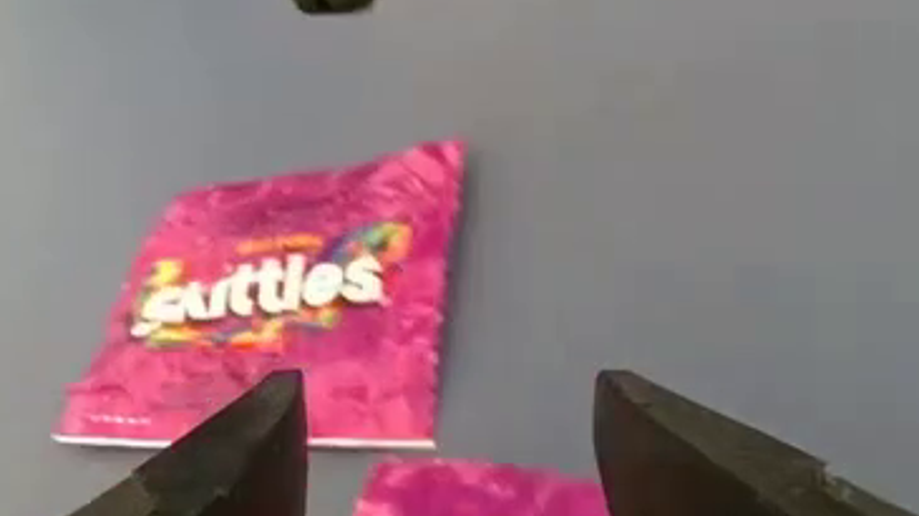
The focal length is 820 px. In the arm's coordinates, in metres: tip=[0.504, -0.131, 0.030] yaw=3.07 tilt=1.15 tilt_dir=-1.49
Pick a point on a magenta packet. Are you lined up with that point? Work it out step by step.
Magenta packet: pixel (285, 280)
Spot straight below the gripper: (497, 507)
Error right in the picture ~ -0.039 m
Error up in the picture ~ 0.058 m
Picture right, in the arm's axes = (cos(yaw), sin(yaw)) = (cos(3.07), sin(3.07)) = (-0.997, 0.072)
Picture up, in the arm's axes = (-sin(yaw), cos(yaw)) = (-0.072, -0.997)
Move = error right * picture right + error up * picture up = -0.039 * (-0.997, 0.072) + 0.058 * (-0.072, -0.997) = (0.035, -0.061) m
New position = tip + move = (0.504, -0.131) + (0.035, -0.061) = (0.539, -0.192) m
Length of the move = sqrt(0.035**2 + (-0.061)**2) = 0.070 m
Lined up (within 0.02 m)? 0.070 >= 0.02, so no
